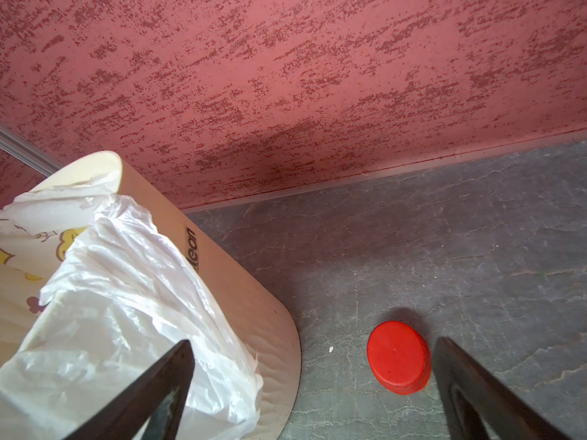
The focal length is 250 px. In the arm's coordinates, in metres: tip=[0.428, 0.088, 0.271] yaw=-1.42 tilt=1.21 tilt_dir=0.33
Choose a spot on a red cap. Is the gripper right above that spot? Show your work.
Red cap: pixel (396, 349)
Going straight down, the gripper lands at: (410, 413)
Offset right in the picture ≈ 0.004 m
Offset up in the picture ≈ 0.052 m
Picture right, in the arm's axes = (cos(yaw), sin(yaw)) = (cos(-1.42), sin(-1.42)) = (0.150, -0.989)
Picture up, in the arm's axes = (-sin(yaw), cos(yaw)) = (0.989, 0.150)
Move = offset right × picture right + offset up × picture up = 0.004 × (0.150, -0.989) + 0.052 × (0.989, 0.150) = (0.052, 0.004) m
Goal = tip + move = (0.428, 0.088) + (0.052, 0.004) = (0.480, 0.092) m
Length of the move = √(0.052² + 0.004²) = 0.052 m
Lined up (within 0.02 m)? 0.052 ≥ 0.02, so no
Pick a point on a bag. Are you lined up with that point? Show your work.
Bag: pixel (125, 297)
Going straight down, the gripper lands at: (410, 413)
Offset right in the picture ≈ -0.079 m
Offset up in the picture ≈ 0.022 m
Picture right, in the arm's axes = (cos(yaw), sin(yaw)) = (cos(-1.42), sin(-1.42)) = (0.150, -0.989)
Picture up, in the arm's axes = (-sin(yaw), cos(yaw)) = (0.989, 0.150)
Move = offset right × picture right + offset up × picture up = -0.079 × (0.150, -0.989) + 0.022 × (0.989, 0.150) = (0.010, 0.081) m
Goal = tip + move = (0.428, 0.088) + (0.010, 0.081) = (0.438, 0.169) m
Length of the move = √(0.010² + 0.081²) = 0.082 m
Lined up (within 0.02 m)? 0.082 ≥ 0.02, so no
